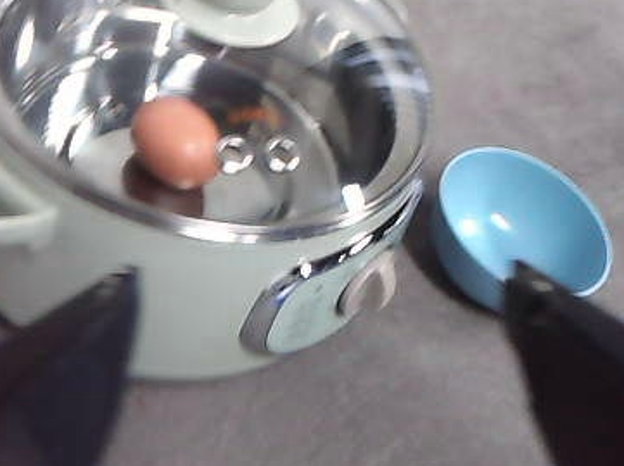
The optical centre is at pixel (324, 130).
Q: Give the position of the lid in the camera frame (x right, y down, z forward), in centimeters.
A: (-12.4, -6.8, 43.8)
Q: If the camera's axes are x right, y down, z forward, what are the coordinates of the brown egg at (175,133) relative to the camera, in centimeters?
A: (-7.9, 0.2, 41.8)
